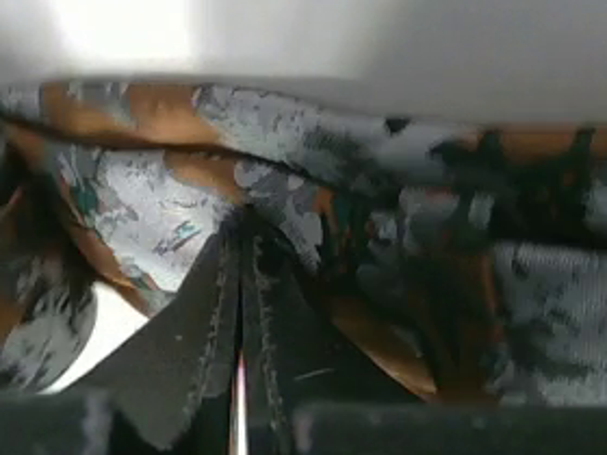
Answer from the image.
- Is point (562, 42) or point (263, 193) the nearer one?
(A) point (562, 42) (B) point (263, 193)
- (A)
- From where this photo was taken, how far away is point (395, 66)?
(A) 0.107 m (B) 0.055 m
- (A)
- point (118, 228) or point (365, 185) nearer to camera
(A) point (118, 228) (B) point (365, 185)
- (B)
- Give me the depth of point (200, 57).
(A) 0.062 m (B) 0.031 m (C) 0.127 m
- (C)
- Given 0.24 m, is point (560, 222) nearer the camera than that?
(A) Yes (B) No
- (A)
- distance point (562, 42) and point (395, 66)
(A) 0.022 m (B) 0.043 m
- (A)
- What distance is there between point (263, 193) and point (560, 222)?
(A) 0.027 m (B) 0.047 m
- (B)
